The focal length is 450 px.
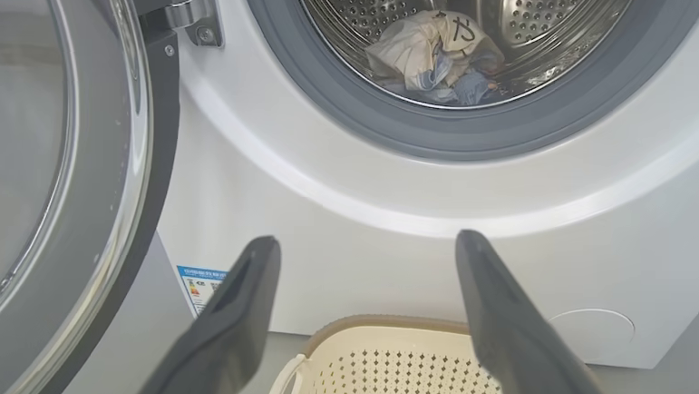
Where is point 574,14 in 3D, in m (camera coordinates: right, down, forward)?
(0.313, -0.254, 0.581)

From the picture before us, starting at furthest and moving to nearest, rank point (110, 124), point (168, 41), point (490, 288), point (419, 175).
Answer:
1. point (419, 175)
2. point (168, 41)
3. point (110, 124)
4. point (490, 288)

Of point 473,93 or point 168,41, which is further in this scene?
point 473,93

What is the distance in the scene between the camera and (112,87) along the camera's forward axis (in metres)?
0.21

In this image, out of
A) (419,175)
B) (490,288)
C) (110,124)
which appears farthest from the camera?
(419,175)

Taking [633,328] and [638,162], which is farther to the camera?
[633,328]

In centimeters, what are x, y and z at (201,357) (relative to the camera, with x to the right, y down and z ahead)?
(-2.3, 2.5, 7.3)

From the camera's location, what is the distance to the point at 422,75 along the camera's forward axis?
17.25 inches

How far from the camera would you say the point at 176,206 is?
1.448 ft

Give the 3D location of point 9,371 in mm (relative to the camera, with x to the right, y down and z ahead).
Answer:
(-140, 72, 191)

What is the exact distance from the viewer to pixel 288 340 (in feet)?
1.88

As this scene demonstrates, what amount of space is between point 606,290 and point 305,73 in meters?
0.35

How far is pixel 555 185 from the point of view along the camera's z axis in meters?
0.38

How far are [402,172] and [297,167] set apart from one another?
0.10 metres

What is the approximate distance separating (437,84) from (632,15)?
0.616 feet

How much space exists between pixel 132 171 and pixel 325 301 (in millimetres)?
333

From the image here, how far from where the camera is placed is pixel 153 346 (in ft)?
1.88

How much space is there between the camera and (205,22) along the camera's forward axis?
32.6cm

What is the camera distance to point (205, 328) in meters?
0.08

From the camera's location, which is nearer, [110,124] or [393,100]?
[110,124]

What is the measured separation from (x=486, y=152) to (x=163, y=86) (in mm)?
253

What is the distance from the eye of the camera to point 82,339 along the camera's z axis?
7.88 inches

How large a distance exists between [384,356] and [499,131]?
252mm
